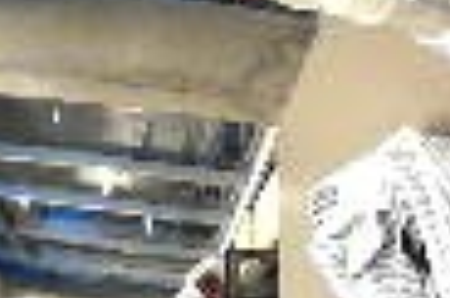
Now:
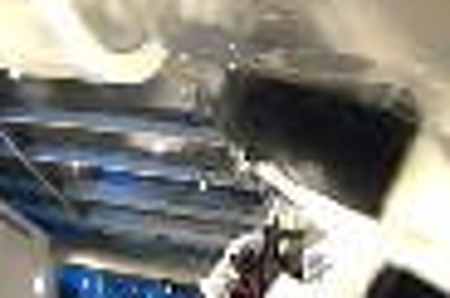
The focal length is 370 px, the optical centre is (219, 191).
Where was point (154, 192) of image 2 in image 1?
[105, 230]
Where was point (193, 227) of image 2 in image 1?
[144, 266]
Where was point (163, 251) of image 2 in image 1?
[115, 291]
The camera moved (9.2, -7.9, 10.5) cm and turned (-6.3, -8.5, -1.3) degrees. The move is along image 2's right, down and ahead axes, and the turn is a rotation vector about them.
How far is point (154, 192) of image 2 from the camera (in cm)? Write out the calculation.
In image 1: (105, 230)
Lens distortion: small
With the camera's turn undone = (105, 230) rotated by (6.3, 8.5, 1.3) degrees = (163, 187)
Disparity in x = 163 - 154 = 9 px, too small to triangulate
Depth by eye ≈ 532.5 cm
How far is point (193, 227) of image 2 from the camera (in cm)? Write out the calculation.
In image 1: (144, 266)
Lens distortion: small
With the camera's turn undone = (144, 266) rotated by (6.3, 8.5, 1.3) degrees = (199, 222)
Disparity in x = 199 - 193 = 6 px, too small to triangulate
Depth by eye ≈ 589.2 cm
